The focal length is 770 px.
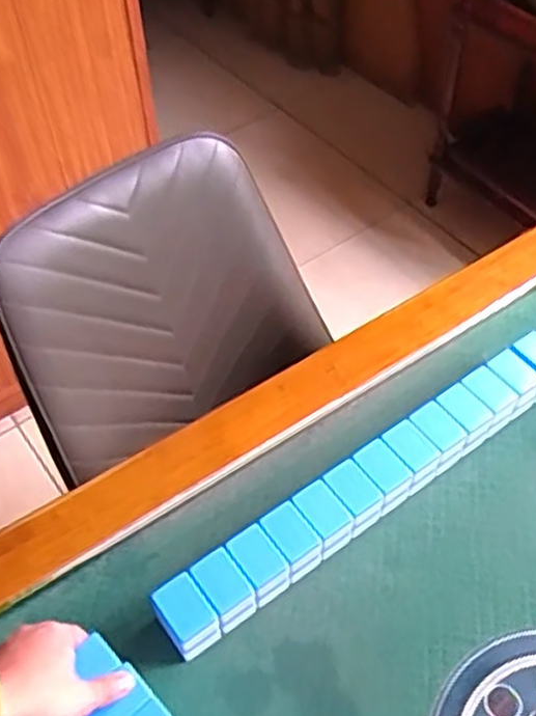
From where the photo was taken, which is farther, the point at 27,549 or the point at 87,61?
the point at 87,61

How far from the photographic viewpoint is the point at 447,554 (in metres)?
0.729

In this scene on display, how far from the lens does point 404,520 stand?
2.472 ft

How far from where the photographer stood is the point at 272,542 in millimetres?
690

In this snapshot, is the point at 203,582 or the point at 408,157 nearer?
the point at 203,582

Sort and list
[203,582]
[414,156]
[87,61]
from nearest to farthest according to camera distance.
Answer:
1. [203,582]
2. [87,61]
3. [414,156]

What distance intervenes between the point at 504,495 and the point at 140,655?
37.3cm

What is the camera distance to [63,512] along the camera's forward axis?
2.441 ft

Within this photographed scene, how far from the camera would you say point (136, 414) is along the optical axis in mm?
949

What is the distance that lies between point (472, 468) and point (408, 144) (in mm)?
1444

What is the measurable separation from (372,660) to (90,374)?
43.1cm

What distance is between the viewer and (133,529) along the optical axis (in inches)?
29.31

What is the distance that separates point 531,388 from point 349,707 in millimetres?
355

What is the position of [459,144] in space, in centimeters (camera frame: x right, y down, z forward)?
(49.5, -54.9, 196.2)

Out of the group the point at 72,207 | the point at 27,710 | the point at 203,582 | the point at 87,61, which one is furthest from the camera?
the point at 87,61

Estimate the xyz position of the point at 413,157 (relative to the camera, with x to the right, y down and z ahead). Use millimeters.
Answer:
(384, -530, 2016)

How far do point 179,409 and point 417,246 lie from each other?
1180mm

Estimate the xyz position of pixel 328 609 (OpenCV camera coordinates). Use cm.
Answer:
(5.5, 22.7, 70.5)

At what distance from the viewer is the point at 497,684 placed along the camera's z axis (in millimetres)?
658

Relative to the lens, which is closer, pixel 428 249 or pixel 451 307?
pixel 451 307

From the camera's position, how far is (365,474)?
73.0cm

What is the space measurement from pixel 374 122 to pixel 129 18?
1.040m

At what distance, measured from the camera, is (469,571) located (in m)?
0.719
